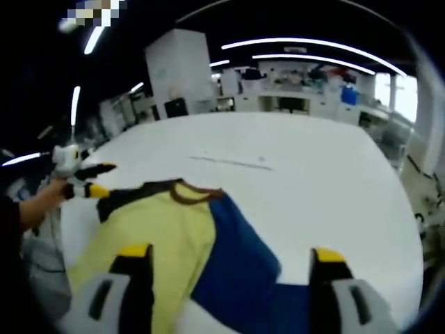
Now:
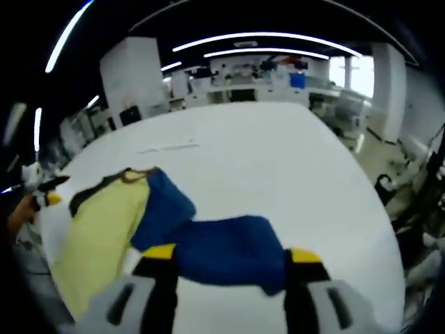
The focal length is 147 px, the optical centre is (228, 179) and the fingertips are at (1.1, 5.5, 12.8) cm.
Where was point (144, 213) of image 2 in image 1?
[208, 260]
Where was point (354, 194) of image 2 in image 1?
out of view
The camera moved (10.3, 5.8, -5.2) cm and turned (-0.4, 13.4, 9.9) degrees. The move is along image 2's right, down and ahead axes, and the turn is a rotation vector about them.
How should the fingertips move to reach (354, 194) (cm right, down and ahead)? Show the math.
Match in image 1: out of view, so can't triangulate
Depth by eye: about 18.2 cm
Right of the camera: about 21.6 cm
Down from the camera: about 2.6 cm
Offset = (right, down, depth) - fingertips = (21.6, 2.6, 18.2) - (1.1, 5.5, 12.8) = (20.5, -2.9, 5.4) cm
Is that point where the fingertips would close? no
